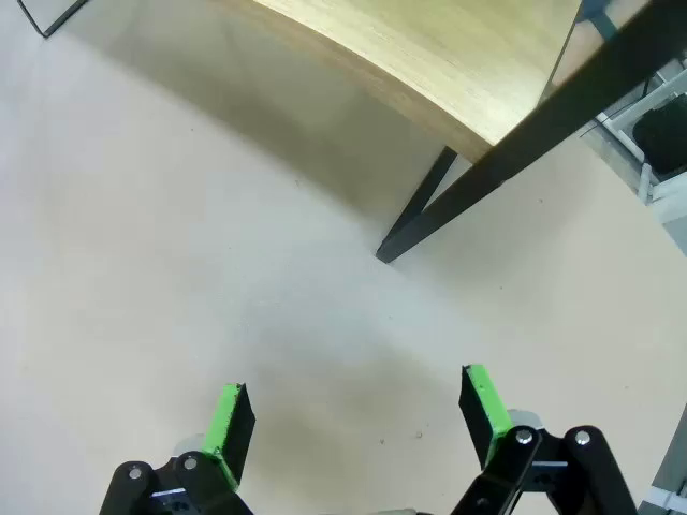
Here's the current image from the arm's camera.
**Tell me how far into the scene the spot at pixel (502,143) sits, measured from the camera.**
10.2 cm.

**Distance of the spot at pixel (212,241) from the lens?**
25.0 cm.

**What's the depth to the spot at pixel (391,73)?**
10.7 cm.

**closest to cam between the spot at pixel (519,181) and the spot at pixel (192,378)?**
The spot at pixel (192,378).

